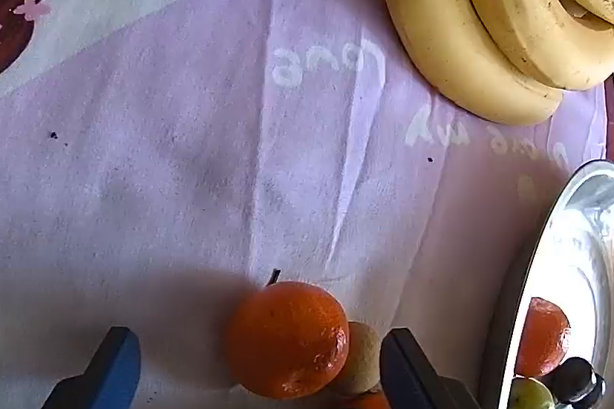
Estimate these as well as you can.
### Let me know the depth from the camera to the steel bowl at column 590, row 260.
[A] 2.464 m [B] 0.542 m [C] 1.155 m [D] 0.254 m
D

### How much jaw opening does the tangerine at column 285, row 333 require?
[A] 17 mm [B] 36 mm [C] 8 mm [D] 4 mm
B

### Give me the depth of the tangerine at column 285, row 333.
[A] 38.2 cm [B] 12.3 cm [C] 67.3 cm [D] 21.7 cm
B

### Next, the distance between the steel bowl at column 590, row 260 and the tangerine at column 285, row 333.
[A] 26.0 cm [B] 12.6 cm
A

